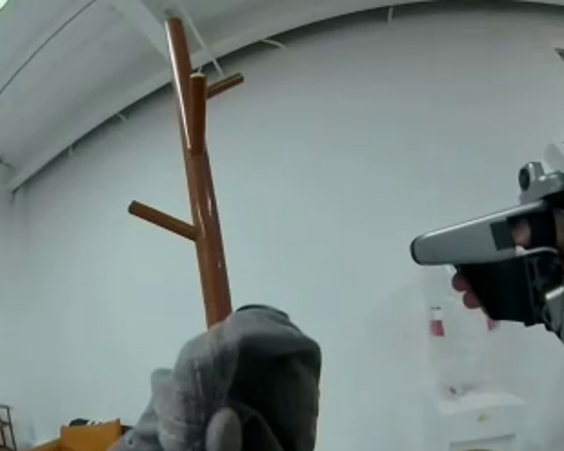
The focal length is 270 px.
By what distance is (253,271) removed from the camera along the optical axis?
124.4cm

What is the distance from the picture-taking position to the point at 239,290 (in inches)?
48.46

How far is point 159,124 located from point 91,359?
1.552m

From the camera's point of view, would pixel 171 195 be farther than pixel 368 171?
Yes

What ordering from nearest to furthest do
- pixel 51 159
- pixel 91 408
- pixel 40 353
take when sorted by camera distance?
pixel 91 408 < pixel 40 353 < pixel 51 159

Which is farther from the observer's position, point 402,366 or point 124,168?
point 124,168

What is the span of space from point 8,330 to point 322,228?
2.324 m

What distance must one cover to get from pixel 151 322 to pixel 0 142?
1.953 metres

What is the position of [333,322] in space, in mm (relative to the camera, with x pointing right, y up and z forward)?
(226, -385, 1109)

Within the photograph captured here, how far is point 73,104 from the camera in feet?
5.313

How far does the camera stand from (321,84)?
4.890 ft

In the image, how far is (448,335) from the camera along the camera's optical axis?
90.2 centimetres

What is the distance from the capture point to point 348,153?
1.333 m

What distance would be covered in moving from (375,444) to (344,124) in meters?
1.407

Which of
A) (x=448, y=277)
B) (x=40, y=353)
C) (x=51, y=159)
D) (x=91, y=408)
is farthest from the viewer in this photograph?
(x=51, y=159)

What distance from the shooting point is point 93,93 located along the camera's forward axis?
1627 millimetres

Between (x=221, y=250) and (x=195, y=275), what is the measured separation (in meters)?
1.065

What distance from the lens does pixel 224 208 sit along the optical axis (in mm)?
1375

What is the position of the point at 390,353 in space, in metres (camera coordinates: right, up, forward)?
(0.451, -0.471, 1.022)

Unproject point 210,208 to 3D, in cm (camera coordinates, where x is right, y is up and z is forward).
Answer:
(-8.3, 2.3, 32.8)

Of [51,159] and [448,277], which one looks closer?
[448,277]

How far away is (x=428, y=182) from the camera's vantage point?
121.7cm

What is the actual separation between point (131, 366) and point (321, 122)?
1610 mm
